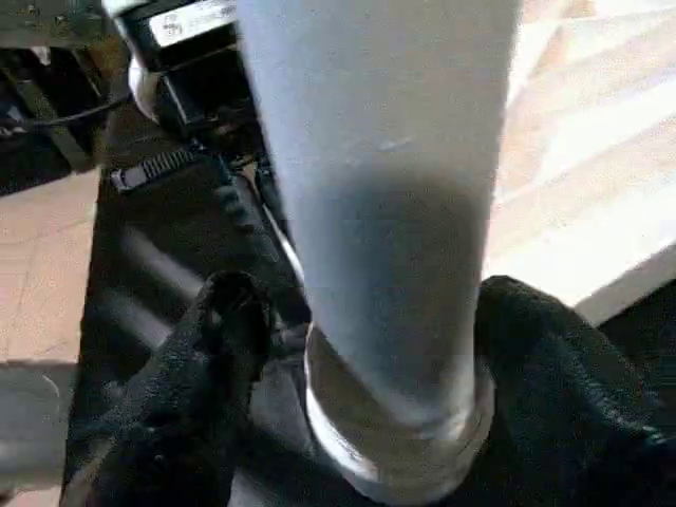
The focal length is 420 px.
- The point at 285,360: less than 11 cm from camera?
A: No
B: Yes
- A: No
- Which object lies further away from the lens, the point at 289,350 or the point at 156,175?
A: the point at 156,175
B: the point at 289,350
- A: the point at 156,175
- Taking depth into account, what's the distance between the point at 228,37 and the point at 285,360?
A: 6.7 cm
B: 19.1 cm
C: 9.5 cm
D: 13.5 cm
- D: 13.5 cm
